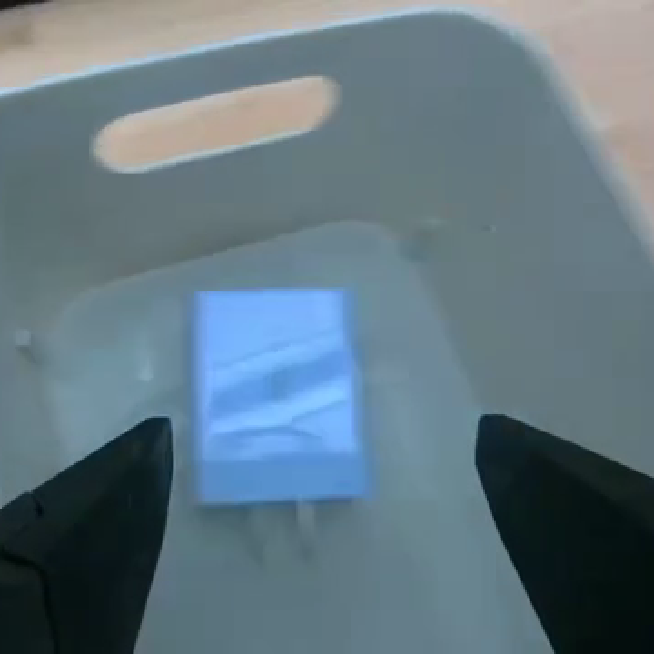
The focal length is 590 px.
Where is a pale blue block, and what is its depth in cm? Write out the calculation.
Pixel: (278, 396)
Edge pixels: (274, 289), (281, 499)
Span in the image = √((281 − 274)² + (499 − 289)²) = 210 px
Real span ≈ 5.5 cm
Distance = focal length × real span / span in the image = 590 × 5.5 / 210 = 15.5 cm
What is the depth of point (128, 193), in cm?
14.8
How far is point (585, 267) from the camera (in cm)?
13.3
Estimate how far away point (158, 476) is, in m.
0.10
